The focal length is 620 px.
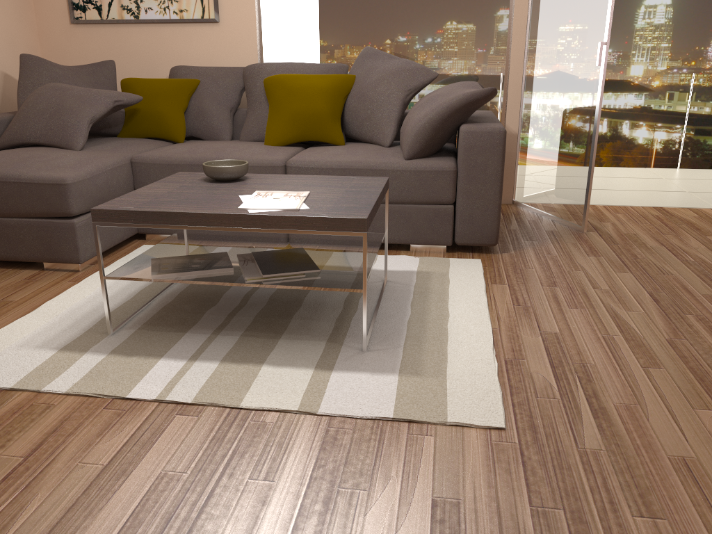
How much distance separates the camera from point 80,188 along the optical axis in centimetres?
334

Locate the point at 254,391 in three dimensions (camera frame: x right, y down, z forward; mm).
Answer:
(-361, 439, 2183)

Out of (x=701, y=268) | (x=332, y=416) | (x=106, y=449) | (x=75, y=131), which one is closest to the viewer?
(x=106, y=449)

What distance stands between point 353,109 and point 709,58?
225 inches

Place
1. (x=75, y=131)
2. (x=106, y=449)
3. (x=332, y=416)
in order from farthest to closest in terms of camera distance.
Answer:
(x=75, y=131)
(x=332, y=416)
(x=106, y=449)

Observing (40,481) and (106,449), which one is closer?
(40,481)

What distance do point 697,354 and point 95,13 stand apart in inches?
195

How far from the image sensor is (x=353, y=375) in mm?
2289

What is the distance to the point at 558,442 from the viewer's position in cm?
190

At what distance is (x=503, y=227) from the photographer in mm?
4341

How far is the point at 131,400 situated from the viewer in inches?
84.1

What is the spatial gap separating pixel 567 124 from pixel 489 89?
1045 mm

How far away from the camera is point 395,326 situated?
2709 millimetres

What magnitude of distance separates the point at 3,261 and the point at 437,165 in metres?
2.60

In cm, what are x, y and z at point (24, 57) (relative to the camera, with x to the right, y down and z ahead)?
(-235, -149, 437)

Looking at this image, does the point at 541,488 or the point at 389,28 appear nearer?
the point at 541,488

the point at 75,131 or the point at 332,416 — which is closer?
the point at 332,416

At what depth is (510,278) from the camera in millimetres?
3323

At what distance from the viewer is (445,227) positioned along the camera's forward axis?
3.68 m

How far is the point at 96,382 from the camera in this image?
2240mm

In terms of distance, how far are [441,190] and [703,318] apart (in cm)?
151

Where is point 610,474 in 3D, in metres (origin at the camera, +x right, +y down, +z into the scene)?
(0.72, 0.59, 1.75)

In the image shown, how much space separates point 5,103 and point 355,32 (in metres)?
2.79
